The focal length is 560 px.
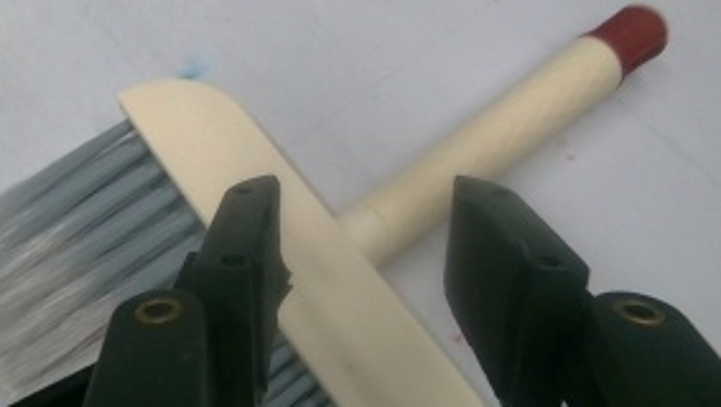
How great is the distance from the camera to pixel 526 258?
0.079 m

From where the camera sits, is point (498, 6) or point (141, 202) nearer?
point (141, 202)

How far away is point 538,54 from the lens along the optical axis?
0.223m

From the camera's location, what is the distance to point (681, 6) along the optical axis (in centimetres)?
24.1

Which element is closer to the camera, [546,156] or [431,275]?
[431,275]

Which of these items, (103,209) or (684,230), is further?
(684,230)

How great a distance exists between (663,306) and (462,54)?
16.1 cm

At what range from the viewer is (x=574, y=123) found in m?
0.211

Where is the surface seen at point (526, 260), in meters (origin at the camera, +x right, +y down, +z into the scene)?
(0.023, 0.008, 0.079)

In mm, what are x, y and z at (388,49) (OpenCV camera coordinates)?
(10, -59, 215)

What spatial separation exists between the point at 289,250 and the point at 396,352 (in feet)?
0.132

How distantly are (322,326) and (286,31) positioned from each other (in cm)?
12.0

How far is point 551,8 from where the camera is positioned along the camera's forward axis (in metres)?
0.233

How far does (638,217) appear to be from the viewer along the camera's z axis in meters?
0.199

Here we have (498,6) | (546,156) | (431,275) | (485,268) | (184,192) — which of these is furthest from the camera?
(498,6)

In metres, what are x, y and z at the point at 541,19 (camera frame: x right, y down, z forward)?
(0.073, -0.075, 0.230)

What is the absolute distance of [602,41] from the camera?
0.203 metres

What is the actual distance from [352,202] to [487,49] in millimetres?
86

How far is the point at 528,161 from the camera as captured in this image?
0.665ft

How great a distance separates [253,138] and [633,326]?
0.126 meters

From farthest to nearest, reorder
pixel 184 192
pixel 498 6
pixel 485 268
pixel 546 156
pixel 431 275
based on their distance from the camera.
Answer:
pixel 498 6, pixel 546 156, pixel 431 275, pixel 184 192, pixel 485 268

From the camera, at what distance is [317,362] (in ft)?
0.472

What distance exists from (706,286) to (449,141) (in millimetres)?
98
